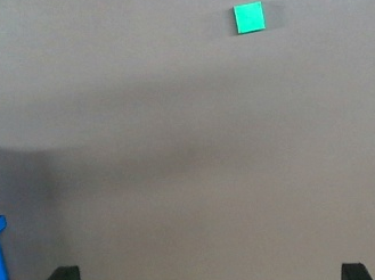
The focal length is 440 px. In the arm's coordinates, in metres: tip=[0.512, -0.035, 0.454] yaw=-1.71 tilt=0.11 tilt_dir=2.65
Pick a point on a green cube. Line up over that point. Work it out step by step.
Green cube: at (250, 16)
Going straight down, the gripper lands at: (242, 81)
Gap right in the image: about 0.012 m
Gap up in the image: about 0.089 m
Image right, in the arm's axes = (cos(yaw), sin(yaw)) = (cos(-1.71), sin(-1.71)) = (-0.139, -0.990)
Image up, in the arm's axes = (-sin(yaw), cos(yaw)) = (0.990, -0.139)
Move = gap right * image right + gap up * image up = 0.012 * (-0.139, -0.990) + 0.089 * (0.990, -0.139) = (0.086, -0.024) m
Goal = tip + move = (0.512, -0.035) + (0.086, -0.024) = (0.598, -0.059) m
Distance to move = sqrt(0.086^2 + (-0.024)^2) = 0.089 m
Lined up already (within 0.02 m)? 0.089 >= 0.02, so no
